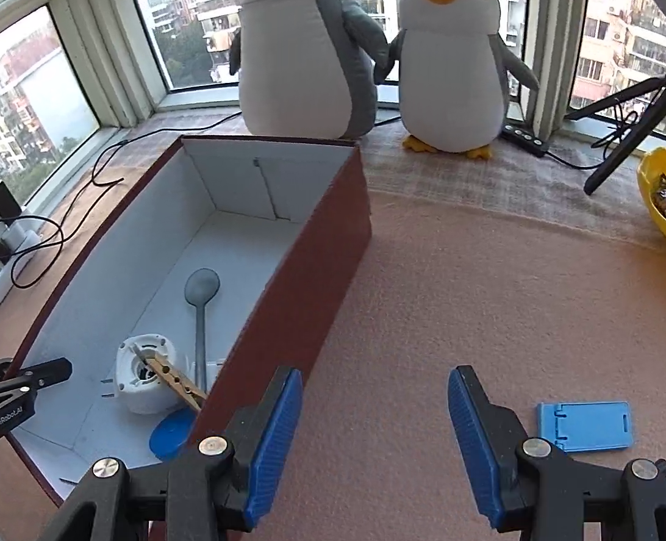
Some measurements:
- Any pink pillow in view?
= No.
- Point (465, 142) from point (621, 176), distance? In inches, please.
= 8.1
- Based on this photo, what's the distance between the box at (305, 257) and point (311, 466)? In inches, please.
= 5.5
